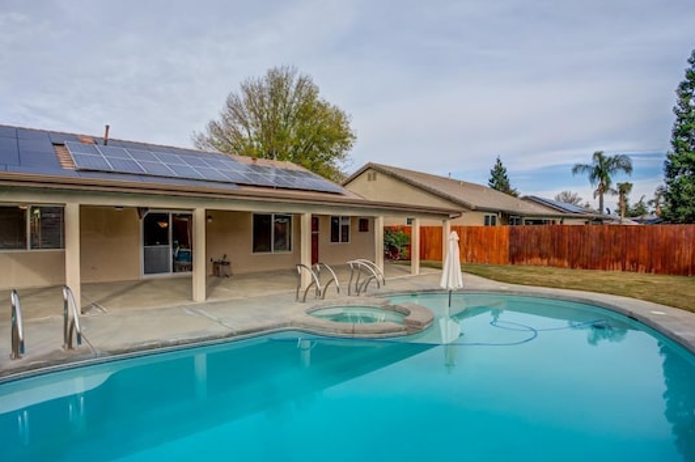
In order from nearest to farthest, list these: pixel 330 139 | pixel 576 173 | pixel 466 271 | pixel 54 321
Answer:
pixel 54 321 < pixel 466 271 < pixel 330 139 < pixel 576 173

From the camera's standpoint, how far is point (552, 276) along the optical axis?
634 inches

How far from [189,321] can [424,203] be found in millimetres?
17627

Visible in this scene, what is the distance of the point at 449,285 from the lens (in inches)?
418

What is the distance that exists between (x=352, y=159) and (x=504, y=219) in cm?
1403

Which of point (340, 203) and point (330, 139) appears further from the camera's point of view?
point (330, 139)

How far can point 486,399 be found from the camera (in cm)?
562

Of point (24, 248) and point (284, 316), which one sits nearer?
point (284, 316)

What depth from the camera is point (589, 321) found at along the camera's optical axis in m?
10.1

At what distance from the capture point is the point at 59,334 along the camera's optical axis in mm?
6642

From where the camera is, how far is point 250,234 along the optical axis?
15110mm

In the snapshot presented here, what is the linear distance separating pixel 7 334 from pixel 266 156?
24.5 meters

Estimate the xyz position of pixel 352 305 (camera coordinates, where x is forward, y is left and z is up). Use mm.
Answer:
(10166, -112, -1827)

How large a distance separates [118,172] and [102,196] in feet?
7.02

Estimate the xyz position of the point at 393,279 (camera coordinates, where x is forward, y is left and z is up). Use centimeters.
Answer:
(1461, -158, -170)

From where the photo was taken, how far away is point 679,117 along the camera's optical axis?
2647cm

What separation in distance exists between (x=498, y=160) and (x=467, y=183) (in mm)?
22680

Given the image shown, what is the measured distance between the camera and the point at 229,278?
44.4 feet

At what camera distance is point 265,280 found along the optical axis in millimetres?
13248

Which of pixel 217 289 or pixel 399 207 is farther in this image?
pixel 399 207

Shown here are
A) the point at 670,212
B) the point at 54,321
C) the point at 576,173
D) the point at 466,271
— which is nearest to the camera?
the point at 54,321

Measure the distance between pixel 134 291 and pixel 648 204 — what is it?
67.5 meters

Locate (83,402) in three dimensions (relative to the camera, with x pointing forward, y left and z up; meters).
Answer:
(5.03, 3.31, -2.14)
